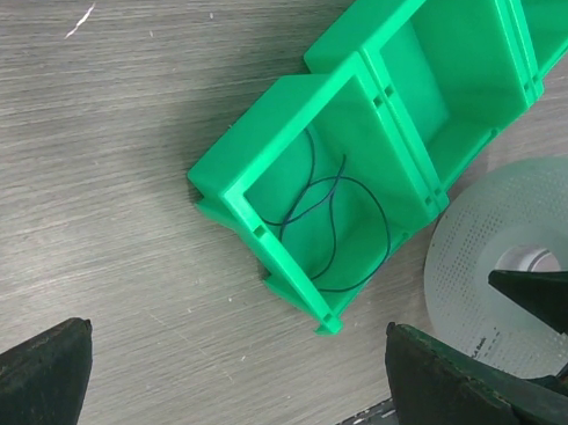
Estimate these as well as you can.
<question>What's the distance between the gripper's fingertips and the green plastic bin at (x=250, y=175)?</question>
<answer>That's about 14.5cm.</answer>
<question>Please find the distance between the pale perforated plastic spool at (x=554, y=204) and the gripper's fingertips.</question>
<answer>approx 35.7cm</answer>
